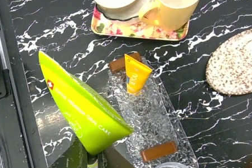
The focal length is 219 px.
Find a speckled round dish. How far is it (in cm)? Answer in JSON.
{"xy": [242, 60], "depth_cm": 43.3}
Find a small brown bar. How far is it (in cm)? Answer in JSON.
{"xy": [158, 151], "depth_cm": 36.1}
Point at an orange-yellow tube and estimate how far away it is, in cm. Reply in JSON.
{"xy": [137, 74], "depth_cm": 34.0}
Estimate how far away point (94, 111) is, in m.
0.081
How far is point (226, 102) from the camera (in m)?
0.430
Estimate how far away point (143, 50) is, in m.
0.485
